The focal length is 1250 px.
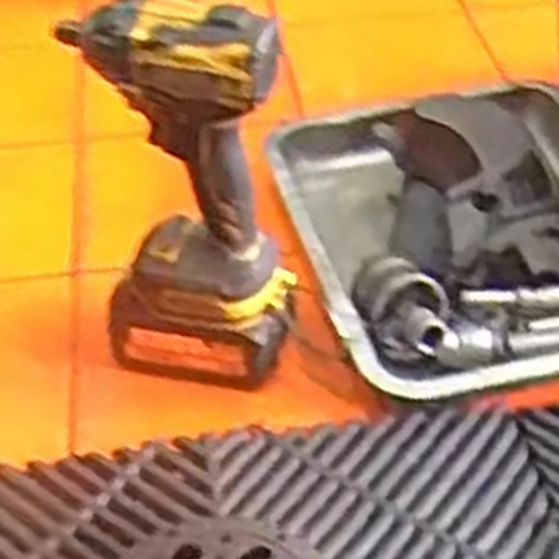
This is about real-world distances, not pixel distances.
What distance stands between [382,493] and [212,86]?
0.26m

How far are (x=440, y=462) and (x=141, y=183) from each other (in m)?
0.32

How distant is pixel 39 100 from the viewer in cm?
120.7

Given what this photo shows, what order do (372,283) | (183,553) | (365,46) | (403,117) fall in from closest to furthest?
(183,553) < (372,283) < (403,117) < (365,46)

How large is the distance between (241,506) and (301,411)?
84 mm

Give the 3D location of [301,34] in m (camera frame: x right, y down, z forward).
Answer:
(0.023, -0.255, 1.285)

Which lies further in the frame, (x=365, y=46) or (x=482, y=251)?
(x=365, y=46)

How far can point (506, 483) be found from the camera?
2.429ft

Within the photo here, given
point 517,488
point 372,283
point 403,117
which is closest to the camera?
point 517,488

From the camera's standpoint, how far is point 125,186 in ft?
3.08

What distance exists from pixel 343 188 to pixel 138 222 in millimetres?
165

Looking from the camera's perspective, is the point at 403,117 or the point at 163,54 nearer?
the point at 163,54

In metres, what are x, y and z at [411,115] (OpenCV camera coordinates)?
(0.100, -0.125, 0.940)

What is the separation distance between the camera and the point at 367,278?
857 millimetres

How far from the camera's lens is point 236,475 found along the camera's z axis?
758mm

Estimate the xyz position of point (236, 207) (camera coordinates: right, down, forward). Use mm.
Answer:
(-26, -44, 757)

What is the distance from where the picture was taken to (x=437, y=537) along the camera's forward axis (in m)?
0.72

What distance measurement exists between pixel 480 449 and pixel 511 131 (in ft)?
0.91

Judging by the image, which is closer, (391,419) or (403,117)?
(391,419)

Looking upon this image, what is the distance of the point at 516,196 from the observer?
84.9cm

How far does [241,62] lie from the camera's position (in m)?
0.68

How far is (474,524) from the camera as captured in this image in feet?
2.37

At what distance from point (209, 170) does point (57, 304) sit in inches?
7.78
